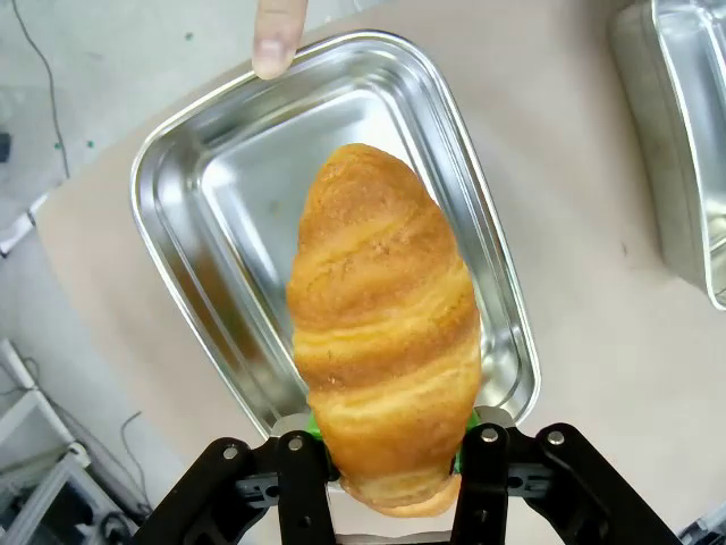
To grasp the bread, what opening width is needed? approximately 5 centimeters
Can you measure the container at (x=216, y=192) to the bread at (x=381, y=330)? approximately 13 centimeters
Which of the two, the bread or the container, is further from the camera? the container
